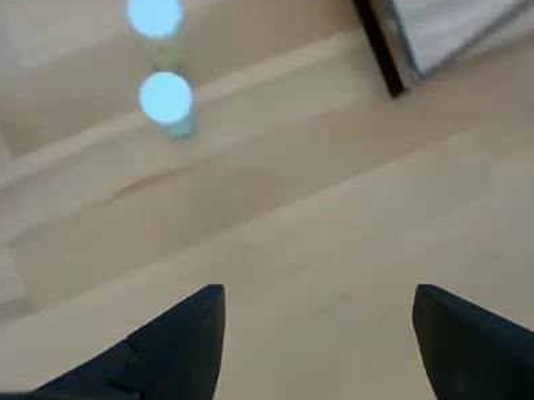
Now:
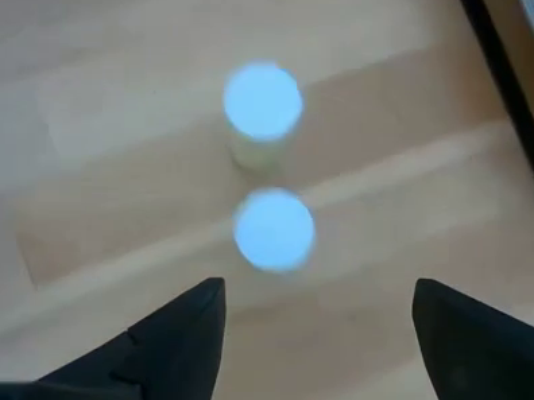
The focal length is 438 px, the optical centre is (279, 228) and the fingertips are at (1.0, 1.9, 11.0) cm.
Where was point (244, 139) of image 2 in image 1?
[148, 41]
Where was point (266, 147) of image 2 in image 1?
[168, 48]
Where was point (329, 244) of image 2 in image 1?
[229, 123]
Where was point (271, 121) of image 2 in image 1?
[163, 25]
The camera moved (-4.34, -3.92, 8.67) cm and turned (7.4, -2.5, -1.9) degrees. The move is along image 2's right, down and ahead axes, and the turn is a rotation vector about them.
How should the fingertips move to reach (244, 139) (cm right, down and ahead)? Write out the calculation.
Same point in image 1: (148, 41)
Lens distortion: small
With the camera's turn undone = (148, 41) rotated by (-7.4, 2.5, 1.9) degrees = (179, 103)
Parallax in x = 179 − 244 = -65 px
Pixels from centre = 179 − 279 = -100 px
Depth = (focal length × move right − pixels from centre × move ahead) / parallax = (438 × (-4.34) − (-100) × 8.67) / (-65) = (-1900.92 − (-867)) / (-65) = -1033.92 / (-65) = 15.9 cm
Right of the camera = (x − centre x) × depth / focal length = (244 − 279) × 15.9 / 438 = -1.3 cm
Down from the camera = (y − centre y) × depth / focal length = (139 − 228) × 15.9 / 438 = -3.2 cm
Offset = (right, down, depth) − fingertips = (-1.3, -3.2, 15.9) − (1.0, 1.9, 11.0) = (-2.3, -5.1, 4.9) cm
Is that point where the fingertips would close? no
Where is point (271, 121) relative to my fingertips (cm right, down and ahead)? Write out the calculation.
Same point in image 1: (163, 25)
Lens distortion: small
With the camera's turn undone = (163, 25) rotated by (-7.4, 2.5, 1.9) degrees = (194, 89)
Parallax in x = 194 − 271 = -77 px
Pixels from centre = 194 − 279 = -85 px
Depth = (focal length × move right − pixels from centre × move ahead) / parallax = (438 × (-4.34) − (-85) × 8.67) / (-77) = (-1900.92 − (-736.95)) / (-77) = -1163.97 / (-77) = 15.1 cm
Right of the camera = (x − centre x) × depth / focal length = (271 − 279) × 15.1 / 438 = -0.3 cm
Down from the camera = (y − centre y) × depth / focal length = (121 − 228) × 15.1 / 438 = -3.7 cm
Offset = (right, down, depth) − fingertips = (-0.3, -3.7, 15.1) − (1.0, 1.9, 11.0) = (-1.3, -5.6, 4.1) cm
Is that point where the fingertips would close? no
